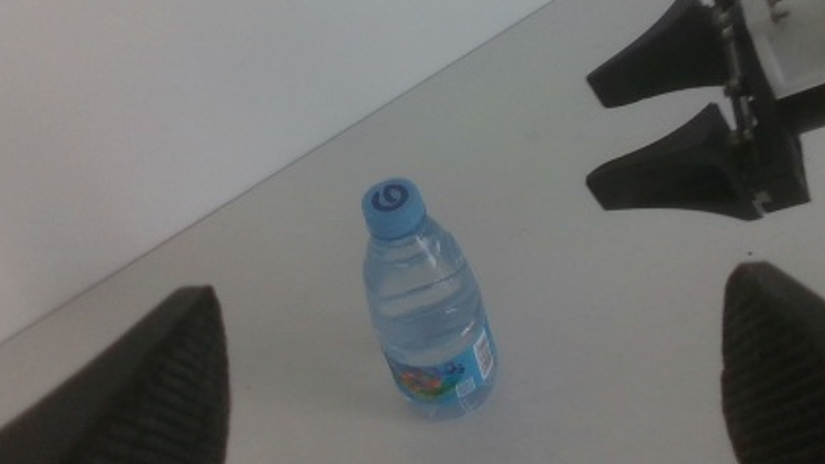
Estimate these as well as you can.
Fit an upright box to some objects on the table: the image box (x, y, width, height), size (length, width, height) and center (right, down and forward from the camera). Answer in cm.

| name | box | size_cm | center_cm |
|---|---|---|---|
| clear plastic water bottle | [361, 179, 136, 240] | [6.0, 3.6, 16.8] | [1.0, 4.9, 50.8] |

